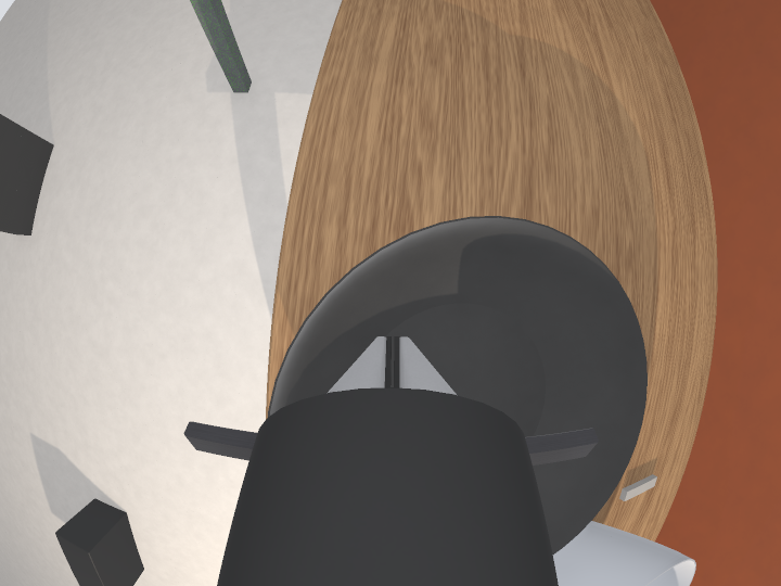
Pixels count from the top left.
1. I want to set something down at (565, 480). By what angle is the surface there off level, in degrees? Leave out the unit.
57
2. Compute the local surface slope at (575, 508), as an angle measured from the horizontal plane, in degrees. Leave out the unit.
80
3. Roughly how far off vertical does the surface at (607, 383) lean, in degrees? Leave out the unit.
27
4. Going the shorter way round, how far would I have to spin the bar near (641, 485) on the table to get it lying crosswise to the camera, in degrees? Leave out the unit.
1
